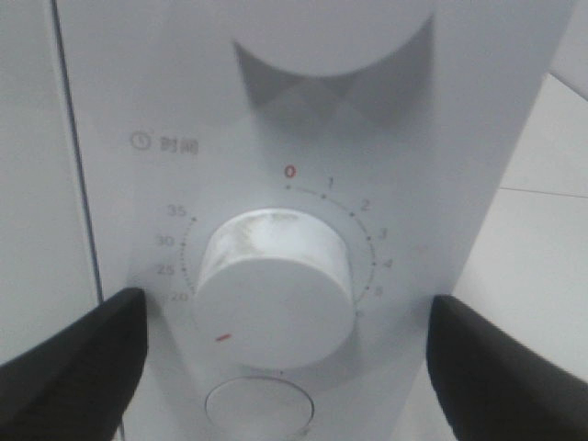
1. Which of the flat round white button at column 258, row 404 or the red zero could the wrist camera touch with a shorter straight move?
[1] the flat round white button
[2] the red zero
2
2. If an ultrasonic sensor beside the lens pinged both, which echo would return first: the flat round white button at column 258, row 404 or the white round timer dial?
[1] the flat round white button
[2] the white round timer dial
2
